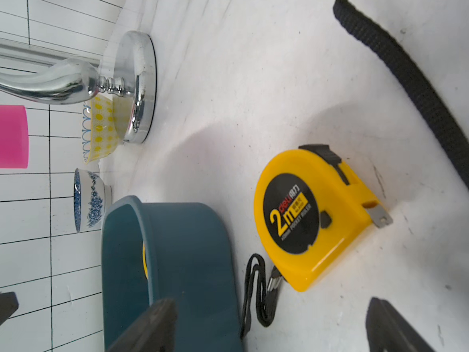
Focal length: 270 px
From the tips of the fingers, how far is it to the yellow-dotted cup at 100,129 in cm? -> About 43.3 cm.
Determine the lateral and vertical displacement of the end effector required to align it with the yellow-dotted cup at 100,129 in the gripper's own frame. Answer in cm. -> Left by 27.0 cm, down by 5.9 cm.
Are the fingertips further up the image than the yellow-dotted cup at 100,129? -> No.
